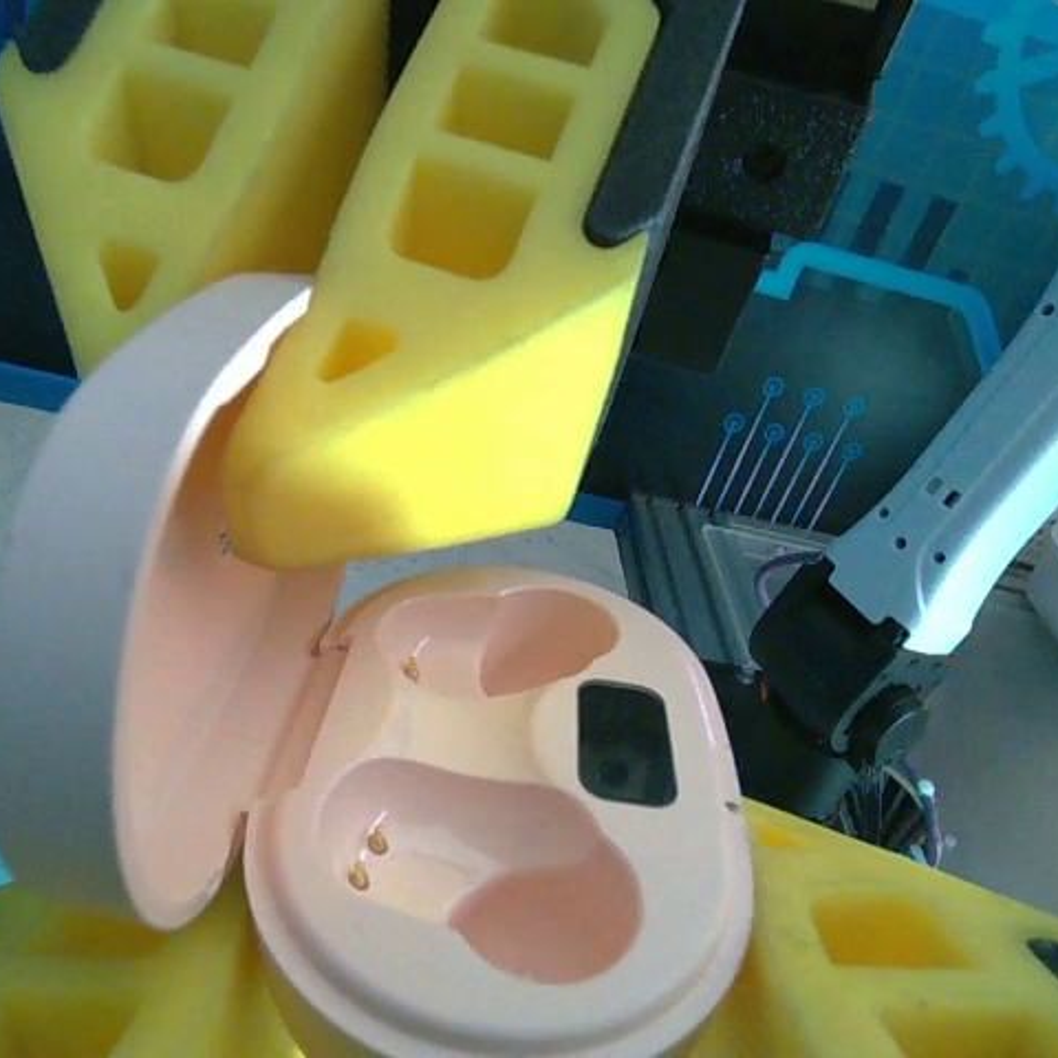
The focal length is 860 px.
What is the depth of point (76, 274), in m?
0.066
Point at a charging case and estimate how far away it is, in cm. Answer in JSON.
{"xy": [466, 776], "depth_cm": 7.1}
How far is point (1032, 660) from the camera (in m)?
0.708
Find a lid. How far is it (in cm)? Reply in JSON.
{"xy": [106, 567], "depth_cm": 4.5}
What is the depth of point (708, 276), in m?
0.126
